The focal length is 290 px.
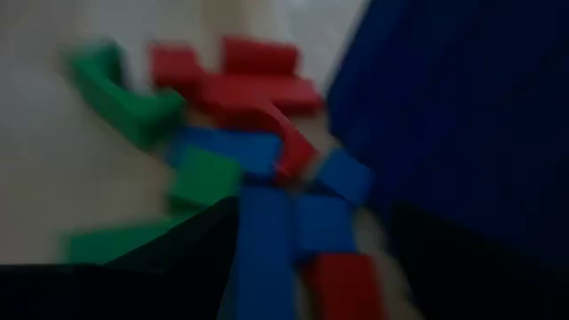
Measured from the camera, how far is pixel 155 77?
0.558 feet

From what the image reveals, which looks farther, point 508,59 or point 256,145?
point 256,145

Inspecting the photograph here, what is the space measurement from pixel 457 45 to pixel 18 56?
24.9 cm

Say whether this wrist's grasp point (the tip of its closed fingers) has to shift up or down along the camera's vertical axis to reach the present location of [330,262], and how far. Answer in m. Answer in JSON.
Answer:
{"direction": "down", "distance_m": 0.032}

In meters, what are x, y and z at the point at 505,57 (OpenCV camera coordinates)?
(0.084, -0.040, 0.109)

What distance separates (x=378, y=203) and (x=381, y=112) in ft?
0.19

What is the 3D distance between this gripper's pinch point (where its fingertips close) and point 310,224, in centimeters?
4.6

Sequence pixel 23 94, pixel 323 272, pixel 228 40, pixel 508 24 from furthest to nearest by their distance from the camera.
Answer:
pixel 228 40
pixel 23 94
pixel 323 272
pixel 508 24

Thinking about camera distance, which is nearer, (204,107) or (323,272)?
(323,272)

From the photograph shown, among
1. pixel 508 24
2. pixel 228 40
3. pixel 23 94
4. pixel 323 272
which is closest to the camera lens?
pixel 508 24

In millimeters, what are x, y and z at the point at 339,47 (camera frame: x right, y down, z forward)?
(56, -120, 304)

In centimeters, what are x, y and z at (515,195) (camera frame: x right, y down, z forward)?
(9.0, 1.3, 11.3)

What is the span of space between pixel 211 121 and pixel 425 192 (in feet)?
0.46

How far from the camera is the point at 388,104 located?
0.17m

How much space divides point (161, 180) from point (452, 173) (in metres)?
0.15

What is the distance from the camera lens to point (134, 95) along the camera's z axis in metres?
0.16

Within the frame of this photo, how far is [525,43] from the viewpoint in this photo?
4.04 inches

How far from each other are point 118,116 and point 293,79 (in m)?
0.13

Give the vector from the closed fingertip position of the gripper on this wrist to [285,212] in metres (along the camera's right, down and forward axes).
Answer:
(-0.011, 0.010, 0.052)

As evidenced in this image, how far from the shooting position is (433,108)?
142mm

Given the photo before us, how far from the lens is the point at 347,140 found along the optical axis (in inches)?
8.44

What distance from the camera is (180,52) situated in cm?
18.5

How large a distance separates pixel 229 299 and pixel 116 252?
5.4 cm

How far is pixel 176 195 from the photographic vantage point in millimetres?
135

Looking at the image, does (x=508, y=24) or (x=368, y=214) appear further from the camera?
(x=368, y=214)

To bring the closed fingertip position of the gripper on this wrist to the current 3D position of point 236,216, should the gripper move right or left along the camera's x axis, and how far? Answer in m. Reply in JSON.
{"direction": "left", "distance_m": 0.028}

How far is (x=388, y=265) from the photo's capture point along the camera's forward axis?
18.3 cm
